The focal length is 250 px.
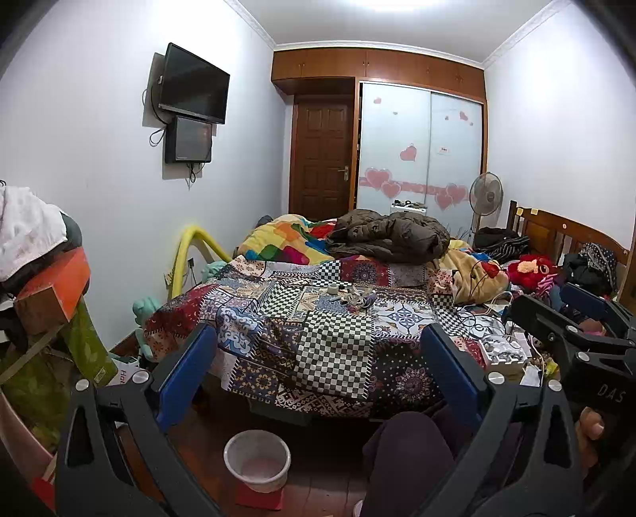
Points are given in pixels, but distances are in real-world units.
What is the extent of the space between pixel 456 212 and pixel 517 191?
2.885 ft

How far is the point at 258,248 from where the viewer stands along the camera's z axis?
1.188 m

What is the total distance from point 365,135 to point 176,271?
2.245 m

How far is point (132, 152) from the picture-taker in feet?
2.980

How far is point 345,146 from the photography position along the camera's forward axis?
9.851ft

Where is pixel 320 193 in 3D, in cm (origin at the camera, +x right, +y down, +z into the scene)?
(2.4, -86.1, 329.6)

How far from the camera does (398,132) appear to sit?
7.590 feet

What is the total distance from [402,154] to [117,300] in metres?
2.781

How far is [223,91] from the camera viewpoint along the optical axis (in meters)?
1.424

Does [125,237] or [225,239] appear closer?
[125,237]

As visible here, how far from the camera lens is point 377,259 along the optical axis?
1.027m

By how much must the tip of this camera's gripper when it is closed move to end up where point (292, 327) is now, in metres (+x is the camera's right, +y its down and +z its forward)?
(-0.072, 0.163, 0.523)

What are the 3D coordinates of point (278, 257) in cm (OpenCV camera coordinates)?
(-19.0, 0.5, 115.6)

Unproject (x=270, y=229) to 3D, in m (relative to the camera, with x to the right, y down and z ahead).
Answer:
(-0.253, -0.142, 1.281)

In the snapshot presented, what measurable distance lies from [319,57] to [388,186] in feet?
5.768

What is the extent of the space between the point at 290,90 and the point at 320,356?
3.262 m

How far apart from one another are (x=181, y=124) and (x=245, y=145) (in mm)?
1027

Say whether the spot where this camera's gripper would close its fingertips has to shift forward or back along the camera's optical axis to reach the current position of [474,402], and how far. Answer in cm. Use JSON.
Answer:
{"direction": "back", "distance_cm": 6.2}

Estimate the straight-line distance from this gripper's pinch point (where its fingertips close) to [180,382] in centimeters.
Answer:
7.9

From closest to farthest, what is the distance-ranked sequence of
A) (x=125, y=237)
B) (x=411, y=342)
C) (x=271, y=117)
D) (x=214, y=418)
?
(x=411, y=342), (x=214, y=418), (x=125, y=237), (x=271, y=117)

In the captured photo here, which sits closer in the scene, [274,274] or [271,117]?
[274,274]

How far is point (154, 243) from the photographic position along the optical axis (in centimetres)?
120.7

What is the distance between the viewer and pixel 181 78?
978 mm

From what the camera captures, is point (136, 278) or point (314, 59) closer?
point (136, 278)

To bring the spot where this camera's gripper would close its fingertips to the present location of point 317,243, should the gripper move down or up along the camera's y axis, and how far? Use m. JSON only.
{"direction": "up", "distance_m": 0.102}

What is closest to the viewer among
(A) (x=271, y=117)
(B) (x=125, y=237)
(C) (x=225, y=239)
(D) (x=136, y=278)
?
(B) (x=125, y=237)

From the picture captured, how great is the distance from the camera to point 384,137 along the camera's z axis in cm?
236.2
